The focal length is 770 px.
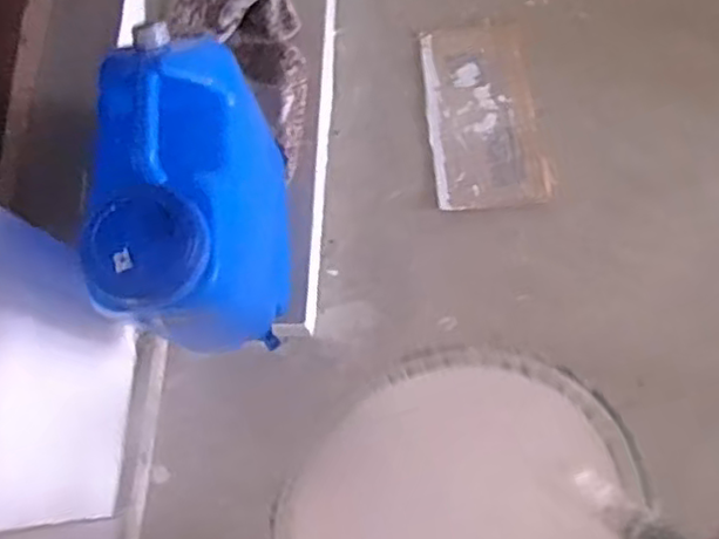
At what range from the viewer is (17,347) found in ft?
3.264

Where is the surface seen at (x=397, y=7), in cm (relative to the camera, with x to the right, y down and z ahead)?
(7.7, -53.7, 151.9)

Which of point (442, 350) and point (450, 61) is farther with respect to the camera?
point (450, 61)

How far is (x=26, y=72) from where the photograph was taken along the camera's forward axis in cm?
126.1

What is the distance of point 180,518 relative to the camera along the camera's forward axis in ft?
4.223

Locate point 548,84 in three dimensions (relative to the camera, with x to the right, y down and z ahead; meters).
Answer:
(0.362, -0.355, 1.431)

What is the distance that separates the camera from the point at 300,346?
1367 millimetres

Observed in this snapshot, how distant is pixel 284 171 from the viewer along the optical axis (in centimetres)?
127.2

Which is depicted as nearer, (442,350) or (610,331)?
(442,350)

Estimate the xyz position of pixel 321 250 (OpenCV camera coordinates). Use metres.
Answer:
(-0.068, -0.040, 1.427)

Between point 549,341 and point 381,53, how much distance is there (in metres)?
0.642

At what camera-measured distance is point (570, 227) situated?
53.93 inches

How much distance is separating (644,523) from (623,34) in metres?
1.114

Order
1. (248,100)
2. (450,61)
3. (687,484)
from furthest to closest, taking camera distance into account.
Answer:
1. (450,61)
2. (687,484)
3. (248,100)

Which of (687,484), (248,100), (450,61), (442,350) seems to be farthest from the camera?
(450,61)

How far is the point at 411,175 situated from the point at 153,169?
0.670m

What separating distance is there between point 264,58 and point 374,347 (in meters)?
0.562

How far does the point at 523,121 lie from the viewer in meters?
1.432

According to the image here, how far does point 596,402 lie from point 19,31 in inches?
43.77

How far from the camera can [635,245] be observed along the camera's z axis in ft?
4.412

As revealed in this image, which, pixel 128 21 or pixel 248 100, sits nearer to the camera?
pixel 248 100

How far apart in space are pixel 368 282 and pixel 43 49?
0.686 meters

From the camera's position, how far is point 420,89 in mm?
1473
